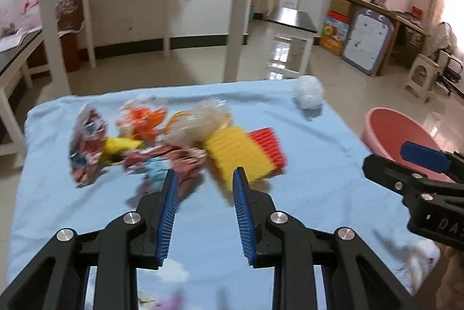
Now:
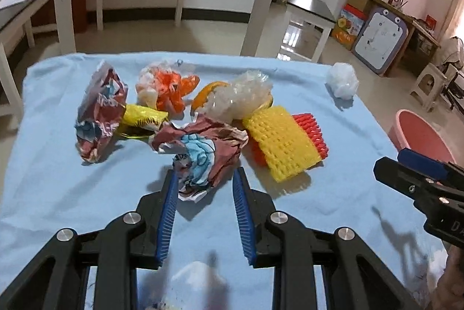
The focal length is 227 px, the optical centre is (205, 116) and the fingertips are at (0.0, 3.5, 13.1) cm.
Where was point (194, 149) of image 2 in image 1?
[152, 168]
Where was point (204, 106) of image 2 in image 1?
[170, 133]
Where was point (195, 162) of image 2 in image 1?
[154, 178]
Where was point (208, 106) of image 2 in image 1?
[172, 133]
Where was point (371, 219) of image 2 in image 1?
[338, 219]
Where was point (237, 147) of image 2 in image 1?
[194, 164]
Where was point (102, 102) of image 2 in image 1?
[86, 137]
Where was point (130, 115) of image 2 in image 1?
[111, 146]
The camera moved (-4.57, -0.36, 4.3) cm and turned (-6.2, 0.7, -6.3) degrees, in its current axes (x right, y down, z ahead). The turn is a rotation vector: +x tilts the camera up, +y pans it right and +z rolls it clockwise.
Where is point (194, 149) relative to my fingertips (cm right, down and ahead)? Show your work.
In image 1: (152, 168)
Lens distortion: small
Without the rotation = (152, 168) rotated by (6.2, -0.7, 6.3) degrees = (146, 137)
Parallax in x = 146 - 194 = -48 px
Pixels from centre = 146 - 205 = -59 px
Depth = (focal length * move right - pixels from centre * move ahead) / parallax = (227 * (-4.57) - (-59) * 4.3) / (-48) = (-1037.39 - (-253.7)) / (-48) = -783.69 / (-48) = 16.3 cm
Right of the camera = (x - centre x) * depth / focal length = (194 - 205) * 16.3 / 227 = -0.8 cm
Down from the camera = (y - centre y) * depth / focal length = (149 - 116) * 16.3 / 227 = 2.4 cm
From the fingertips = (right, down, depth) - fingertips = (-0.8, 2.4, 16.3) - (0.0, 3.5, 13.1) = (-0.8, -1.1, 3.2) cm
Between the fingers? no
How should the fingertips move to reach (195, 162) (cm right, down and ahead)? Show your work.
In image 1: (154, 178)
Lens distortion: small
Without the rotation = (154, 178) rotated by (6.2, -0.7, 6.3) degrees = (147, 147)
Parallax in x = 147 - 195 = -48 px
Pixels from centre = 147 - 205 = -58 px
Depth = (focal length * move right - pixels from centre * move ahead) / parallax = (227 * (-4.57) - (-58) * 4.3) / (-48) = (-1037.39 - (-249.4)) / (-48) = -787.99 / (-48) = 16.4 cm
Right of the camera = (x - centre x) * depth / focal length = (195 - 205) * 16.4 / 227 = -0.7 cm
Down from the camera = (y - centre y) * depth / focal length = (162 - 116) * 16.4 / 227 = 3.3 cm
From the fingertips = (right, down, depth) - fingertips = (-0.7, 3.3, 16.4) - (0.0, 3.5, 13.1) = (-0.7, -0.2, 3.3) cm
Between the fingers? no
